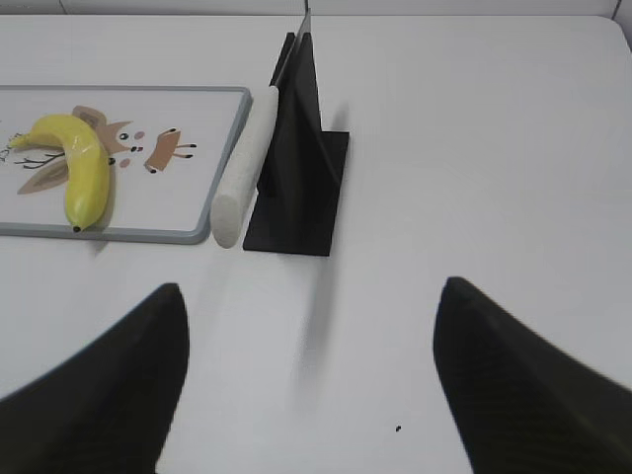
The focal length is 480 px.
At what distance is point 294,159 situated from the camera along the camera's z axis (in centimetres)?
39.7

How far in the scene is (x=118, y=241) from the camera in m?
0.450

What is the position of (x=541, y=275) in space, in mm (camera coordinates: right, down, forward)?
(178, 45, 389)

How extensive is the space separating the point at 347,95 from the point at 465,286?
0.466 meters

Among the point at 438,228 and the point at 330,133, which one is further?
the point at 330,133

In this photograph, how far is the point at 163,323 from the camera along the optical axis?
4.00 inches

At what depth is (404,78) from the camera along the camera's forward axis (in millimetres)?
556

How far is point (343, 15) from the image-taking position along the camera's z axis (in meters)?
0.647

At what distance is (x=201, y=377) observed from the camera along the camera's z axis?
0.363 m

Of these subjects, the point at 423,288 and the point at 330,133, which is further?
the point at 330,133

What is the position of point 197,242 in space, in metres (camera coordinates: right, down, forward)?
(-0.109, 0.021, 0.439)

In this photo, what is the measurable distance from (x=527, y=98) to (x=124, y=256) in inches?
17.10

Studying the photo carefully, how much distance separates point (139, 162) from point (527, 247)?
38.1 centimetres

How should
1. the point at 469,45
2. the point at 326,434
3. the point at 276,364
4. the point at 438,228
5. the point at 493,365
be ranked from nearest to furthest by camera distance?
the point at 493,365, the point at 326,434, the point at 276,364, the point at 438,228, the point at 469,45

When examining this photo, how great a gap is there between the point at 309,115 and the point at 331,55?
8.87 inches

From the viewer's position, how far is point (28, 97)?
23.41 inches

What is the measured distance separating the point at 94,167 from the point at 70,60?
0.260 meters

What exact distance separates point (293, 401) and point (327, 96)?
0.339 meters

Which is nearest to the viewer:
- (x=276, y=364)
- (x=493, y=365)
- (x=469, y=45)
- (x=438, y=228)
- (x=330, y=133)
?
(x=493, y=365)

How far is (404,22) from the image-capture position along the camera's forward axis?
622mm

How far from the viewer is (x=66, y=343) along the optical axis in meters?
0.391

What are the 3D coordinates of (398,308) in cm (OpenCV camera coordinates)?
(6.3, 7.1, 38.2)
